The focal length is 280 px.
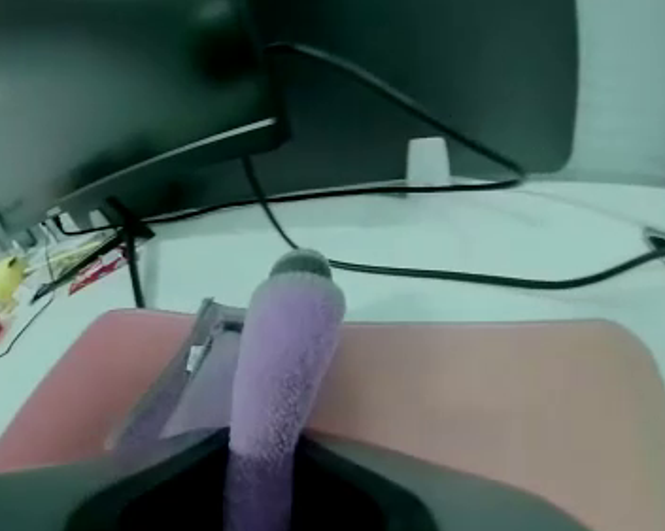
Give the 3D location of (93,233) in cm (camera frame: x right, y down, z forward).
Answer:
(-48.9, -7.9, 46.5)

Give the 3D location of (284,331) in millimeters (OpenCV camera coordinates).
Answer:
(-15, 22, 91)

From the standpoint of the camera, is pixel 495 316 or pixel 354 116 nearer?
pixel 495 316

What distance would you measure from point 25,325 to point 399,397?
0.499m

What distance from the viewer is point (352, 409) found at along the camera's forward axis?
0.140m

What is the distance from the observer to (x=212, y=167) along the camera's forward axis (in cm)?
36.8

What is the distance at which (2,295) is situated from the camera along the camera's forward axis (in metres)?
0.314

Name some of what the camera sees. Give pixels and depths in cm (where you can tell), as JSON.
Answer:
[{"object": "black cable", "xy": [535, 284]}, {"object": "purple cloth", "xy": [280, 363], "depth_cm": 8.6}]

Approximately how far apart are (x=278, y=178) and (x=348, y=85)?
141mm

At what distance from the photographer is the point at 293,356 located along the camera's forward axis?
87 mm

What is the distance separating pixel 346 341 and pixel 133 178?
0.207 meters

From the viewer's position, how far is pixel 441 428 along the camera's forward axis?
12.6 centimetres

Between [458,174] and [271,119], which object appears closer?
[271,119]

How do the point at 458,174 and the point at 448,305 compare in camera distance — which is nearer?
the point at 448,305

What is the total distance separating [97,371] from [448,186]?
36.5cm

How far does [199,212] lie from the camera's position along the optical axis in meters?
0.415

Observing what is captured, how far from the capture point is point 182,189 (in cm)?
39.8

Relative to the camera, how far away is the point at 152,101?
152 millimetres
